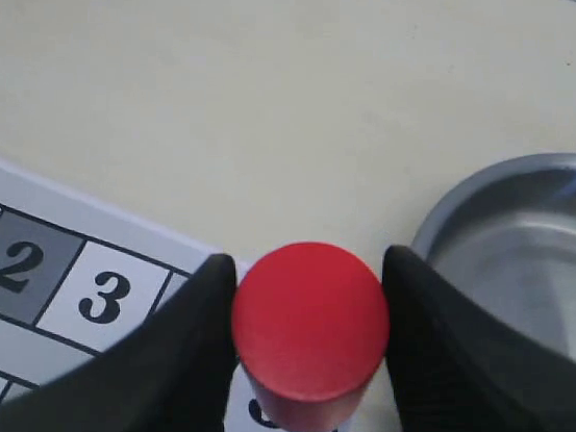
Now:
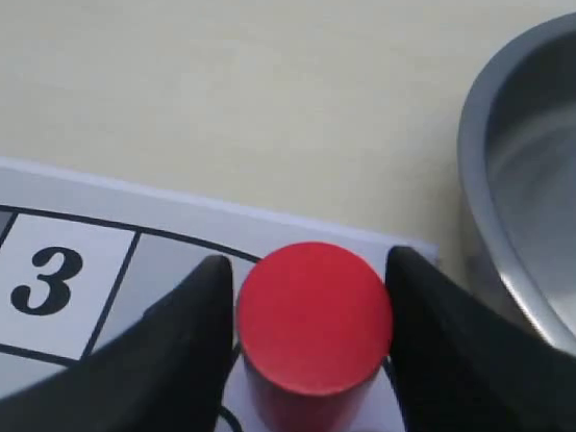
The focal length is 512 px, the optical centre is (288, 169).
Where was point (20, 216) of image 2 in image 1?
[88, 242]
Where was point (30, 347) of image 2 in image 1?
[90, 346]
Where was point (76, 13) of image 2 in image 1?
[141, 57]
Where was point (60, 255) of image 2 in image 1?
[115, 279]
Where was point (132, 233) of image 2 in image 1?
[167, 271]
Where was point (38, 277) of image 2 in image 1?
[98, 293]
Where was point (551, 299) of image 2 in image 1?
hidden
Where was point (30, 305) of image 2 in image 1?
[92, 314]
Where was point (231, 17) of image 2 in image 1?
[266, 80]
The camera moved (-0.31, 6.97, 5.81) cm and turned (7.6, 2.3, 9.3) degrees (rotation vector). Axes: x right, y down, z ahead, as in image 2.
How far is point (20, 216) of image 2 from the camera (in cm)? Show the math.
In image 1: (88, 242)
Lens distortion: small
Without the rotation = (88, 242) rotated by (-7.6, -2.3, -9.3) degrees = (78, 350)
Parallax in y = 350 - 216 = 134 px
Pixels from centre = 350 - 169 = 181 px
Depth = (focal length · move down - pixels from centre · move ahead) / parallax = (512 · 6.97 - 181 · 5.81) / 134 = (3568.64 - 1051.61) / 134 = 2517.03 / 134 = 18.8 cm
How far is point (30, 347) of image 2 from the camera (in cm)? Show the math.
In image 1: (90, 346)
Lens distortion: small
Without the rotation = (90, 346) rotated by (-7.6, -2.3, -9.3) degrees = (92, 464)
Parallax in y = 464 - 347 = 117 px
Pixels from centre = 464 - 169 = 295 px
Depth = (focal length · move down - pixels from centre · move ahead) / parallax = (512 · 6.97 - 295 · 5.81) / 117 = (3568.64 - 1713.95) / 117 = 1854.69 / 117 = 15.9 cm
